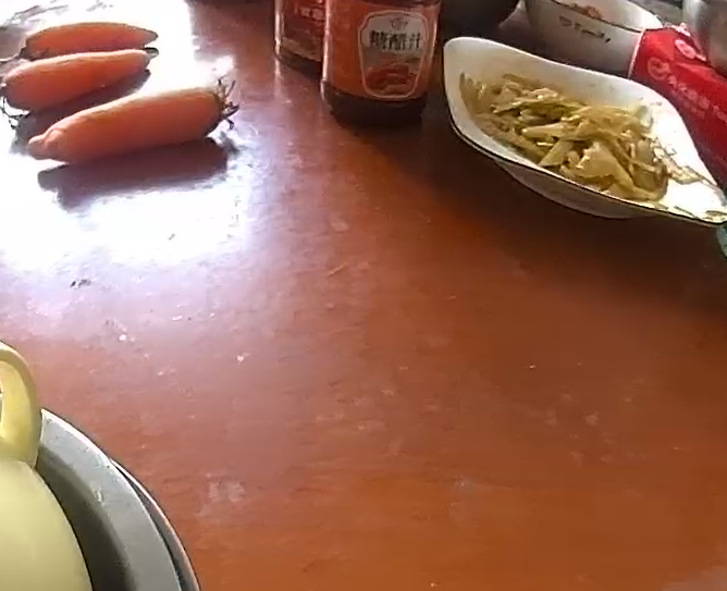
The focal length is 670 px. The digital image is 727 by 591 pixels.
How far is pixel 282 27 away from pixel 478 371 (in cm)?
28.0

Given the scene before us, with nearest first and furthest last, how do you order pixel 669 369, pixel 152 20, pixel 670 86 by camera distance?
pixel 669 369, pixel 670 86, pixel 152 20

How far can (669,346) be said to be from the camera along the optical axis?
0.30 meters

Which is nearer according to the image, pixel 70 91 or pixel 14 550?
pixel 14 550

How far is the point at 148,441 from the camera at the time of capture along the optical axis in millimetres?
218

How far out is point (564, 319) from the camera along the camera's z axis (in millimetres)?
294

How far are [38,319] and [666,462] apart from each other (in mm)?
261

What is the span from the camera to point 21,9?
52.2 cm

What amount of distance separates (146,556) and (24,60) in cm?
44.8

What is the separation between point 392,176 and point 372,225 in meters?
0.04

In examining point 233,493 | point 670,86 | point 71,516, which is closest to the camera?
point 71,516

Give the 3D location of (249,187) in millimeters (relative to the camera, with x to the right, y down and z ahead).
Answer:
(-54, -54, 329)

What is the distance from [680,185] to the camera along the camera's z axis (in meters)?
0.37

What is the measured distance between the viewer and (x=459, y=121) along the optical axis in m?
0.34

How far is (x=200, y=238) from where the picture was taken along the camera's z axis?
29.7 centimetres

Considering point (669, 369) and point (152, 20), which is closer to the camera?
point (669, 369)

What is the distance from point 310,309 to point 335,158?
0.380 ft

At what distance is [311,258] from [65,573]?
214 millimetres

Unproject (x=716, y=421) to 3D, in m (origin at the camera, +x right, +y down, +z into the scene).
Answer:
(0.160, 0.043, 0.269)

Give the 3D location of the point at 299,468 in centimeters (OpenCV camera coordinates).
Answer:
(-2.1, 5.8, 22.0)

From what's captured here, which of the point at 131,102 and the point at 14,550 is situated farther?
the point at 131,102

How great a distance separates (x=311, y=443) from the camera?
0.746 feet

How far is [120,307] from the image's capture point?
0.26 meters
